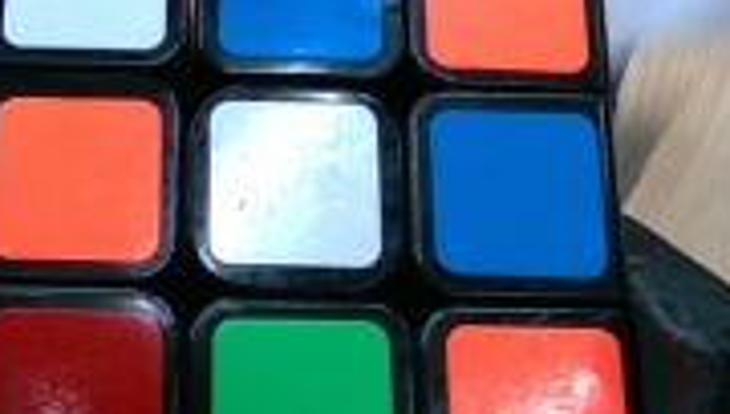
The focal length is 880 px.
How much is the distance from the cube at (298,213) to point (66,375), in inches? Close to 1.0in.
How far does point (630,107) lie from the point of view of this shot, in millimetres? It's about 379mm away.
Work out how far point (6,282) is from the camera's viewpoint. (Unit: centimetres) The camera is 7.5cm from point (6,282).
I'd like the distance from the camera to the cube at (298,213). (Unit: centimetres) Roughly 8.3cm from the viewpoint.
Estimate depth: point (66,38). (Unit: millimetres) I'd estimate 82mm.
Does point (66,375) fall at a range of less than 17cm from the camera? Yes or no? yes
